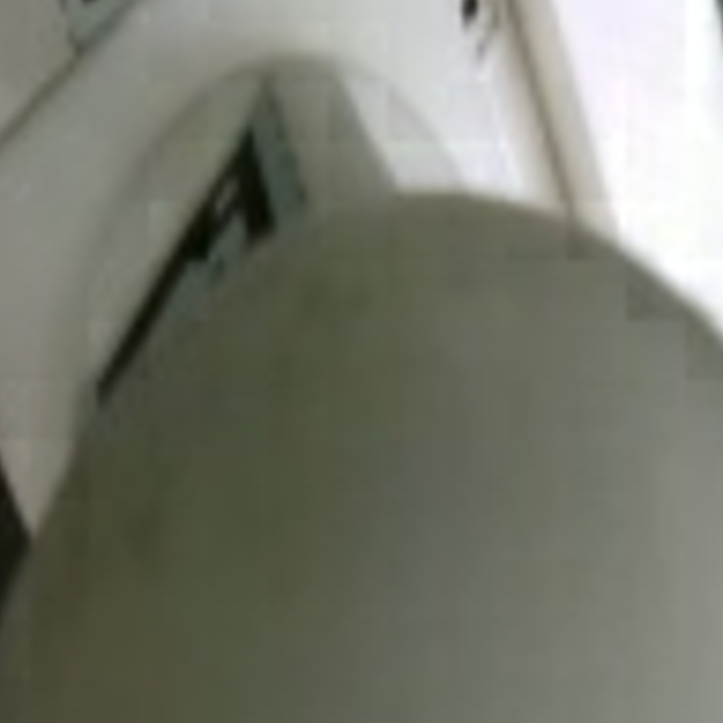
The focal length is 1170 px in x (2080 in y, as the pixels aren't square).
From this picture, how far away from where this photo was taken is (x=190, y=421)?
0.062 metres

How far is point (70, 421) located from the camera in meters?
0.128

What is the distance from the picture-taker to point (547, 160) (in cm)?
18.8

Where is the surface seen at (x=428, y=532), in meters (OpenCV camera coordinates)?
(0.003, 0.004, 0.055)

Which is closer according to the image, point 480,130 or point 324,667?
point 324,667

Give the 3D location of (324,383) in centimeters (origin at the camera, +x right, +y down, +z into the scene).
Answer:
(-0.2, 0.1, 5.9)

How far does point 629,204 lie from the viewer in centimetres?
17.3

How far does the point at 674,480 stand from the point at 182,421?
0.081 ft

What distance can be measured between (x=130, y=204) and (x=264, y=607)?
0.074 metres

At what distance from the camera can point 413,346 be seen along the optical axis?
60mm

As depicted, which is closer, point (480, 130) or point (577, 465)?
point (577, 465)

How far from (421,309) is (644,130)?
11.6 cm

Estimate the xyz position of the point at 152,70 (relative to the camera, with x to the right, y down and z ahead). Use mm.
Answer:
(-22, -17, 122)

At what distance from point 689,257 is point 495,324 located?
12.3 cm

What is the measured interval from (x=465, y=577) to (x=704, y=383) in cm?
1.6

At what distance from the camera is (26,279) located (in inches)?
4.89

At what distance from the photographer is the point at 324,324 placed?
6.2 centimetres

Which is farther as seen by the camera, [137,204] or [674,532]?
[137,204]

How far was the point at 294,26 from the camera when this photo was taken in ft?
0.404

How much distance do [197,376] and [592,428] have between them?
0.021 m

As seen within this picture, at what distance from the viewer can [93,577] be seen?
2.36 inches
